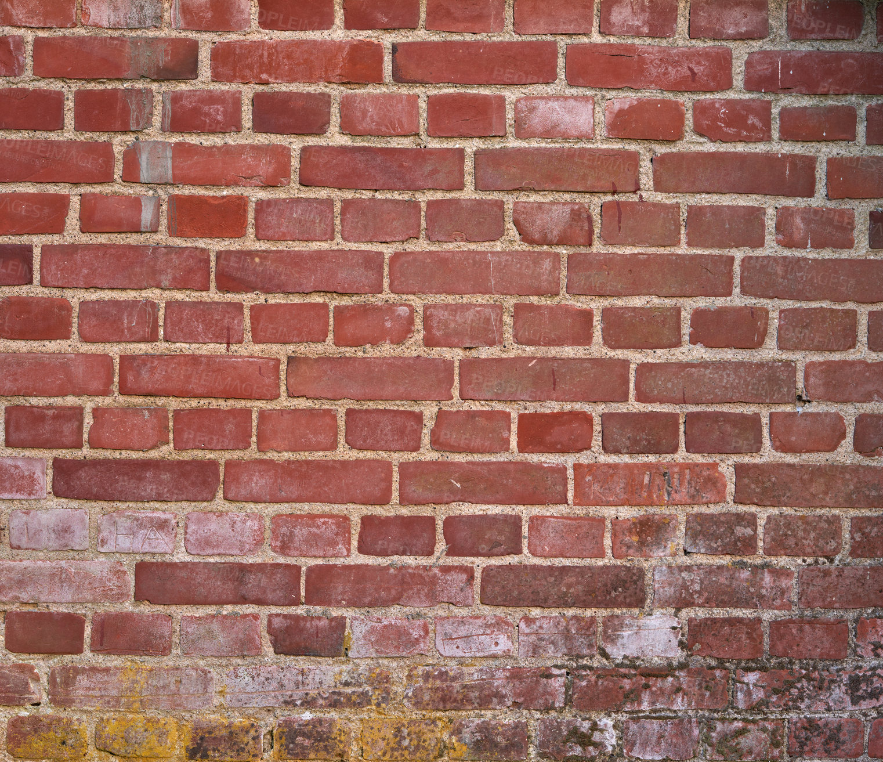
Q: Tell me the actual length of the red brick @ column 388, row 584.
A: Roughly 0.22 meters
